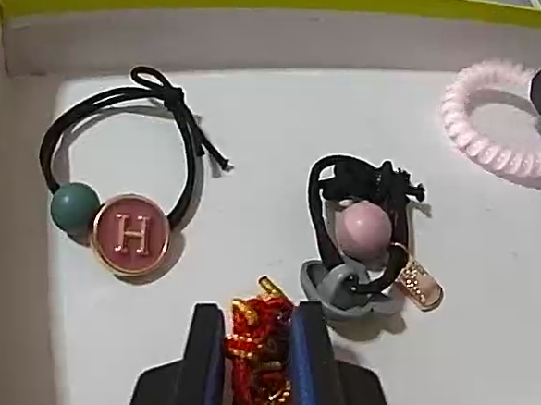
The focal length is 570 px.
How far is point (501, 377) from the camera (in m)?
0.138
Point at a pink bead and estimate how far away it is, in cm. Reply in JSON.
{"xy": [362, 228], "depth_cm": 14.4}
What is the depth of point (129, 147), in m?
0.163
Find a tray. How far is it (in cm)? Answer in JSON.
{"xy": [527, 362], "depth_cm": 14.3}
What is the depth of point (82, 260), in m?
0.139
